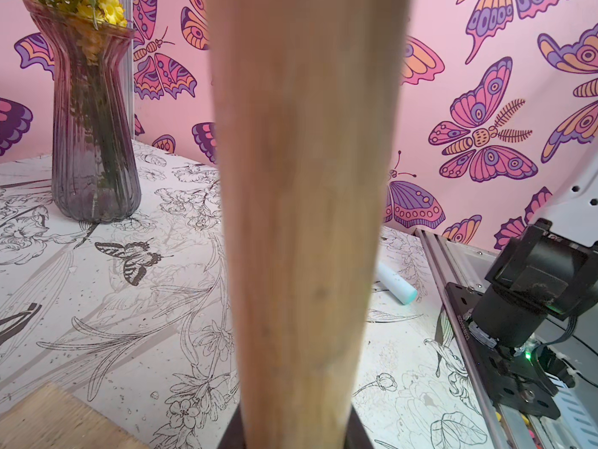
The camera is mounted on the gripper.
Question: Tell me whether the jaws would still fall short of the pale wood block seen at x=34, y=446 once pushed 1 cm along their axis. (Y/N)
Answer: Y

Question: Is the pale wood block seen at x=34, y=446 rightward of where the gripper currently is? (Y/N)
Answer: N

